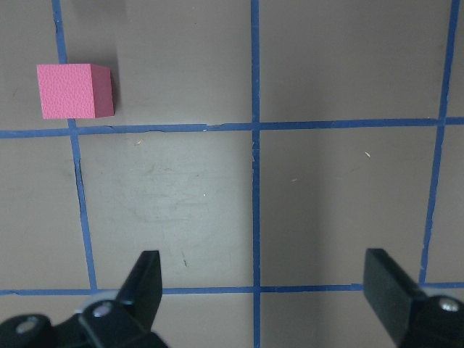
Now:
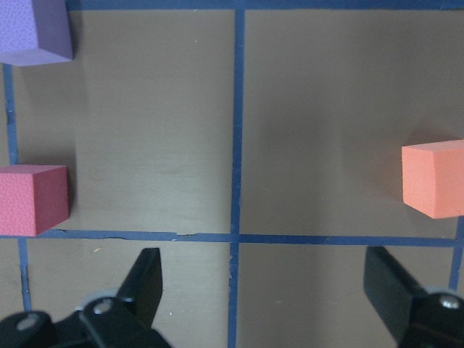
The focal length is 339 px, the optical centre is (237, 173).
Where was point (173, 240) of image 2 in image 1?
[204, 130]
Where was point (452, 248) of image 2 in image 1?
[435, 126]
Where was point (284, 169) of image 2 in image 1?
[296, 63]
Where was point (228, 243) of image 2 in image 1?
[250, 131]
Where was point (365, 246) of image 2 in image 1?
[364, 128]
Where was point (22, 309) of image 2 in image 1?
[75, 199]
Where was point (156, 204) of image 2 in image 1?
[188, 99]
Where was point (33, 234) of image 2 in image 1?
[93, 116]
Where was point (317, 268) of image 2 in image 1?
[324, 149]
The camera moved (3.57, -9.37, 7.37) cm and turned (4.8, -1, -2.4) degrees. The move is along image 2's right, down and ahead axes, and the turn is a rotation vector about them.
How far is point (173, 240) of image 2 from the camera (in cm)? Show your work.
Match in image 1: (204, 130)
Lens distortion: small
Corrected for the turn = (204, 130) rotated by (-4.8, 1, 2.4) degrees = (211, 157)
Parallax in y = 157 - 240 = -83 px
Pixels from centre = 157 - 173 = -16 px
Depth = (focal length * move down - pixels from centre * move ahead) / parallax = (339 * (-9.37) - (-16) * 7.37) / (-83) = (-3176.43 - (-117.92)) / (-83) = -3058.51 / (-83) = 36.8 cm
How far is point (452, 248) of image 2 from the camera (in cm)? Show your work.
Match in image 1: (435, 126)
Lens distortion: small
Corrected for the turn = (435, 126) rotated by (-4.8, 1, 2.4) degrees = (443, 163)
Parallax in y = 163 - 248 = -85 px
Pixels from centre = 163 - 173 = -10 px
Depth = (focal length * move down - pixels from centre * move ahead) / parallax = (339 * (-9.37) - (-10) * 7.37) / (-85) = (-3176.43 - (-73.7)) / (-85) = -3102.73 / (-85) = 36.5 cm
